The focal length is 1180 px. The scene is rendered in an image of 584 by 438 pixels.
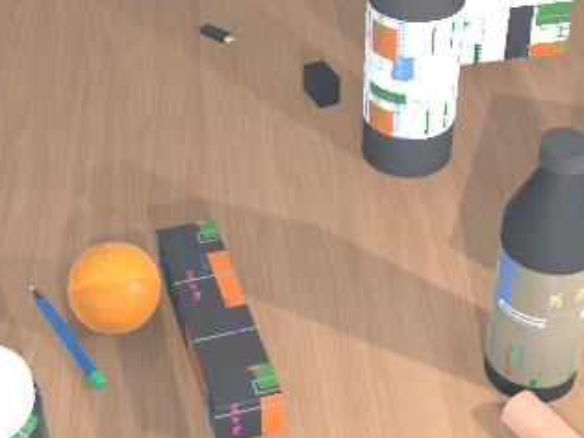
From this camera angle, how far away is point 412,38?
0.900 metres

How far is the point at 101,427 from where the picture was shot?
788mm

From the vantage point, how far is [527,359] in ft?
2.559

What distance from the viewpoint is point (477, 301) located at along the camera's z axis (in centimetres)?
87.8

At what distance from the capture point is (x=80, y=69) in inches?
43.96

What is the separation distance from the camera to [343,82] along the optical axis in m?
1.096
